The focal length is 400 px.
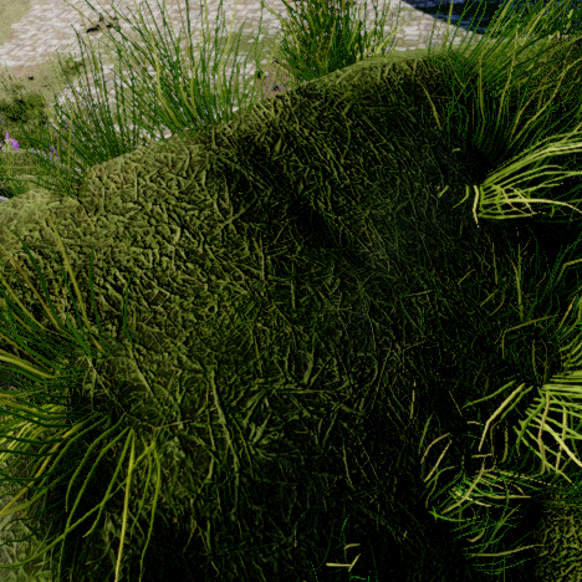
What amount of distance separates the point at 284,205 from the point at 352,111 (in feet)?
2.76

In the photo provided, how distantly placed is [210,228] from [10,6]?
20.5 metres

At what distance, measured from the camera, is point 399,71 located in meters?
2.49

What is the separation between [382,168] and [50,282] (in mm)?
1710

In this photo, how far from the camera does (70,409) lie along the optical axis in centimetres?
144

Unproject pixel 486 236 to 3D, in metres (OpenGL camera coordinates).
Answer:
(1.15, 0.31, -2.32)

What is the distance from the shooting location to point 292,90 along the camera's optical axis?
86.8 inches

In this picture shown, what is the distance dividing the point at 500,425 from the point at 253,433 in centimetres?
120

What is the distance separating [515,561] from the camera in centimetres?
171

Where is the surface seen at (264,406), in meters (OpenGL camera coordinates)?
(-0.10, -0.42, -1.46)

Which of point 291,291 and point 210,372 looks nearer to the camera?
point 210,372

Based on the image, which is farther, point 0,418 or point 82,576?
point 0,418

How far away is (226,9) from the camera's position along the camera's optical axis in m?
13.3

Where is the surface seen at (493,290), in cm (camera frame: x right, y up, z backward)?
(111, 0, -217)

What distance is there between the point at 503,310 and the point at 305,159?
1315mm

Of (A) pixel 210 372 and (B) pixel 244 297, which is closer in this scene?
(A) pixel 210 372

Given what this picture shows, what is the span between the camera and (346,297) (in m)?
1.74

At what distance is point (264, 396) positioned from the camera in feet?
4.83

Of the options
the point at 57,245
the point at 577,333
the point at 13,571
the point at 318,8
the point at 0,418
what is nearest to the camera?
the point at 13,571

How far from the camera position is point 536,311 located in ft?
7.29

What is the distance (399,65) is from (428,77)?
0.22 metres

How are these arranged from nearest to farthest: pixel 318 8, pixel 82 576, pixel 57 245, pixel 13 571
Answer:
pixel 82 576, pixel 13 571, pixel 57 245, pixel 318 8

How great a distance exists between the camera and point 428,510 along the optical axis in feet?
5.25
